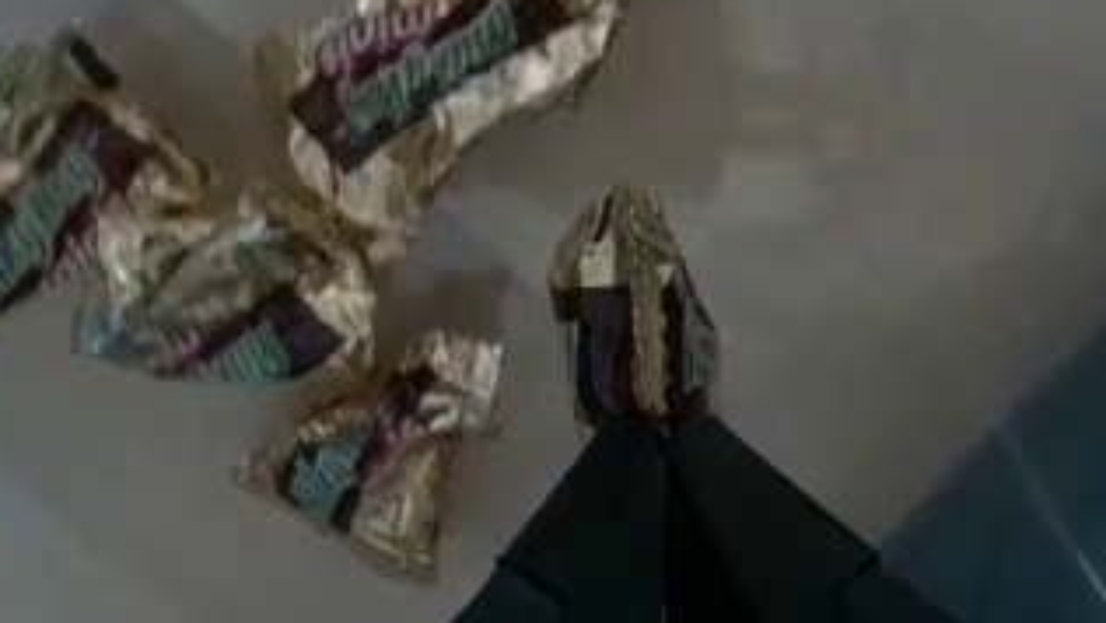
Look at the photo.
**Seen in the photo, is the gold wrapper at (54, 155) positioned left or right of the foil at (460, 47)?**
left

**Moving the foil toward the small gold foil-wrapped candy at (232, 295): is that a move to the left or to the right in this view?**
left

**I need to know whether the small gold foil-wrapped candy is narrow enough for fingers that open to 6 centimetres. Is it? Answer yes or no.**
Yes

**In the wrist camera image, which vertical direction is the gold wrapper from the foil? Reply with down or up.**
down

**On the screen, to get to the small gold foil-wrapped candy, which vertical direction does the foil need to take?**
down

